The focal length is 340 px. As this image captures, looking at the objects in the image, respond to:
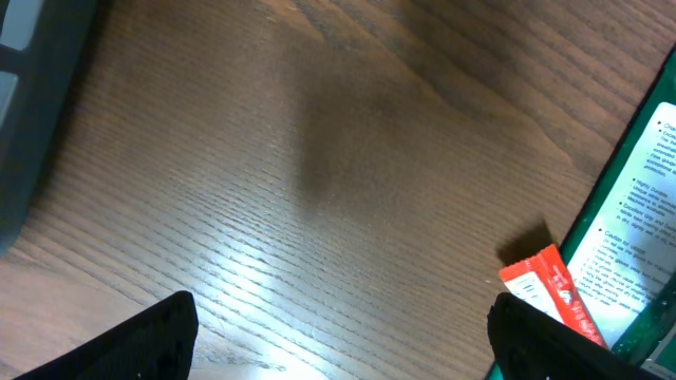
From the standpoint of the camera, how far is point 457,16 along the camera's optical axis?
19.1cm

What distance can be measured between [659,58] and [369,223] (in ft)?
0.63

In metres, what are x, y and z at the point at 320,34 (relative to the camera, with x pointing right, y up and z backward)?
(-0.011, 0.087, -0.190)

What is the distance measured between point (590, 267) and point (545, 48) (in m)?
0.13

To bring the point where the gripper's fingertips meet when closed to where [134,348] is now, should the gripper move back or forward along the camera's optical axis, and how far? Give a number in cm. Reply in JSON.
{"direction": "back", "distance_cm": 2.5}

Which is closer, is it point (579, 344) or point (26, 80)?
point (579, 344)

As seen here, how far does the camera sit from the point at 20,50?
140 mm

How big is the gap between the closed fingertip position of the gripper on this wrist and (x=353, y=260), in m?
0.11

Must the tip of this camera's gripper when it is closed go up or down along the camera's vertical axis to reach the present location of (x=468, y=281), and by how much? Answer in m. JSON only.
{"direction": "down", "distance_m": 0.020}

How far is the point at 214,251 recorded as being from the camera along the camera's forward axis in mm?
199

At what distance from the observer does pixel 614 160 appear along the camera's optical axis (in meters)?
0.20

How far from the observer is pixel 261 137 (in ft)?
0.64

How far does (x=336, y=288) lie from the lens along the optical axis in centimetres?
20.3

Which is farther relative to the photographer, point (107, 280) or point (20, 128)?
point (107, 280)

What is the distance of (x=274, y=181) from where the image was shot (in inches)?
7.73

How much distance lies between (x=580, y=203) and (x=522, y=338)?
0.527ft

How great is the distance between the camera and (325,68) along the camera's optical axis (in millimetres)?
191

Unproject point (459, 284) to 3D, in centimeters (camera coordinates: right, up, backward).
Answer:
(7.1, -5.6, -20.4)

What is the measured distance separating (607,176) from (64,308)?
0.33m

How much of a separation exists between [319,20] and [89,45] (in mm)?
128

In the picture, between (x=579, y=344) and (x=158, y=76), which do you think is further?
(x=158, y=76)

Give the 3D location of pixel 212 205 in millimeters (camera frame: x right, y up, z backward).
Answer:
(-73, -8, -197)

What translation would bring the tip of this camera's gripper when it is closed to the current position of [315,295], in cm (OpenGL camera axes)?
(-1.4, -2.8, -10.7)

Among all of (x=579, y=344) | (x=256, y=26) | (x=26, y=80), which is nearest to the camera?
(x=579, y=344)

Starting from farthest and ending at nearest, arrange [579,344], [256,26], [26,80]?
[256,26]
[26,80]
[579,344]

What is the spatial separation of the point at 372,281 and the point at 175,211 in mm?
121

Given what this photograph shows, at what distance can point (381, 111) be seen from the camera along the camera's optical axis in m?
0.19
